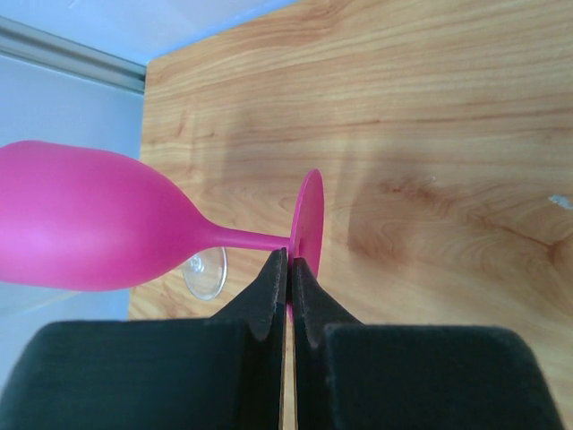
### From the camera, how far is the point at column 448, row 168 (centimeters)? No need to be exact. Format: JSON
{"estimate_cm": 18}

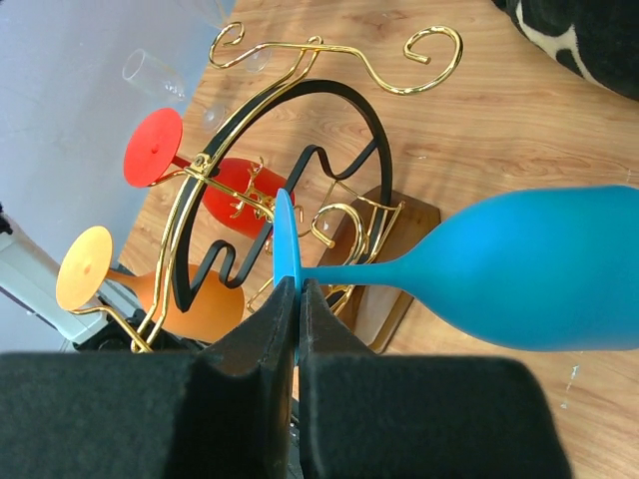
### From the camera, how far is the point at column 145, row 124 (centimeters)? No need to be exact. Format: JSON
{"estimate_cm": 35}

